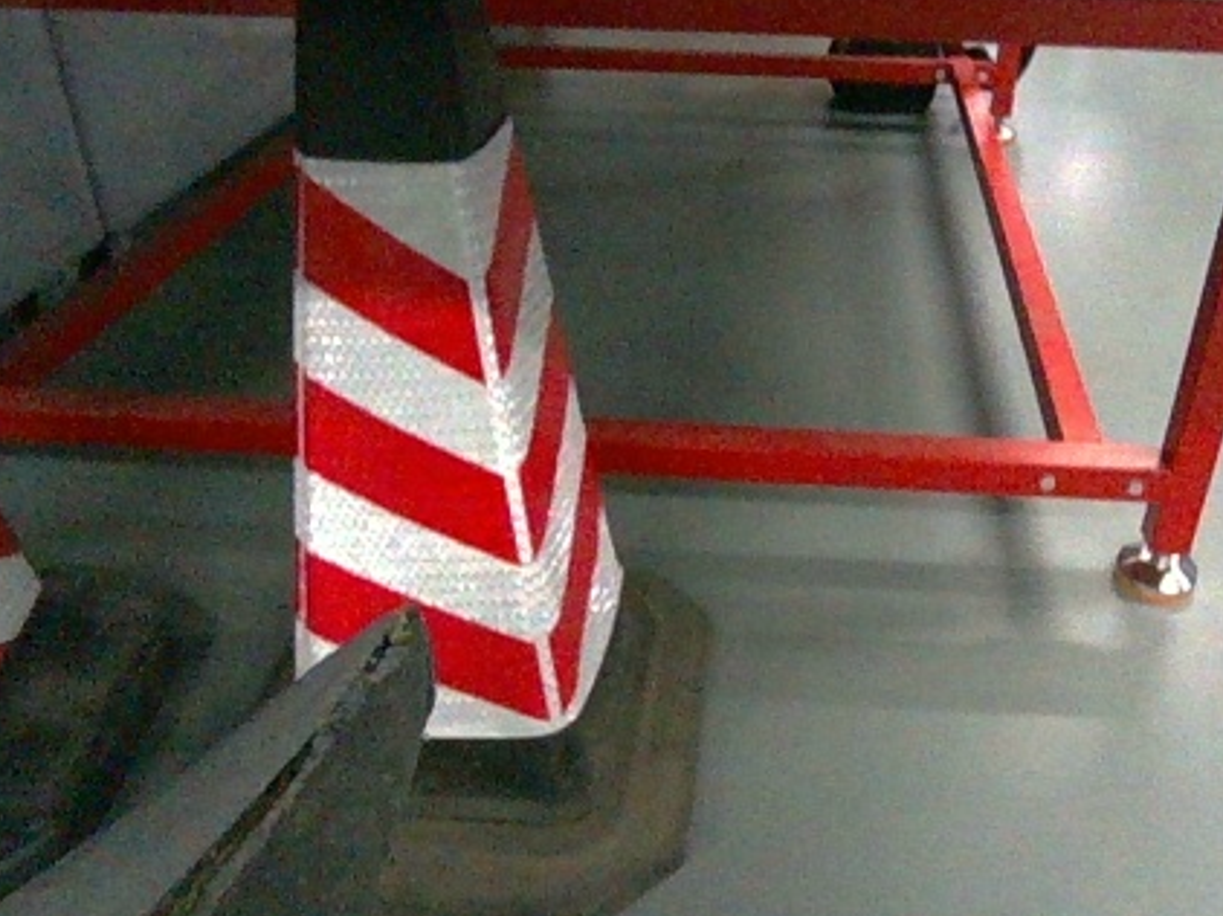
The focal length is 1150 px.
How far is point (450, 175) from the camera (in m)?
0.669
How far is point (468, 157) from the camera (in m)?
0.675
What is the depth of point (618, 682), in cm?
96.1
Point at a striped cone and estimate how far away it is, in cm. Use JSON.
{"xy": [447, 488], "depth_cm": 75.0}
